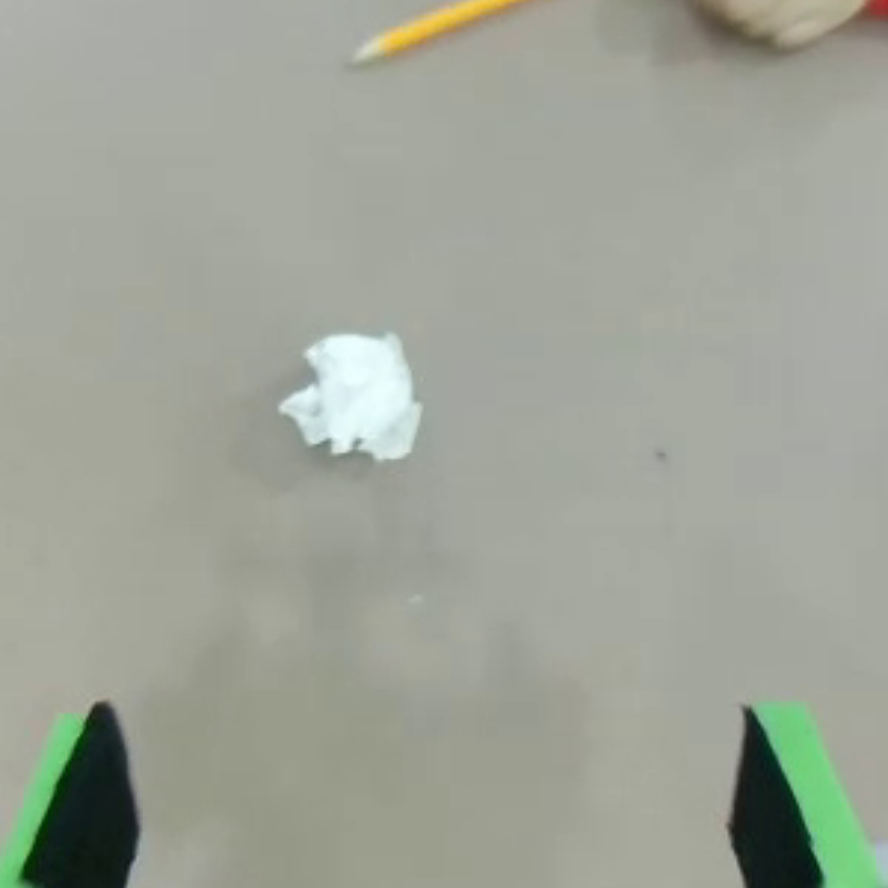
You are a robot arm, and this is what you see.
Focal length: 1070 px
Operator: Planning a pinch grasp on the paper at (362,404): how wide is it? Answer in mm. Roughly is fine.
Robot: approx. 47 mm
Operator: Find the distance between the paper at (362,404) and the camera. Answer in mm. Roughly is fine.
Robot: approx. 376 mm
